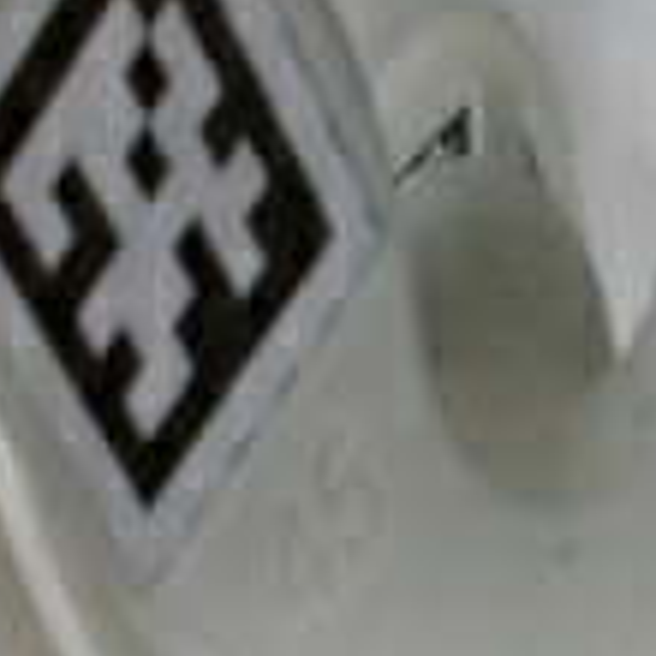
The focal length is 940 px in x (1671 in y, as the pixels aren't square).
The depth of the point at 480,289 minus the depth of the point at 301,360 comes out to 0.033 m.
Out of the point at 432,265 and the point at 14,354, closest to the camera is the point at 14,354.
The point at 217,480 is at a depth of 0.081 m.
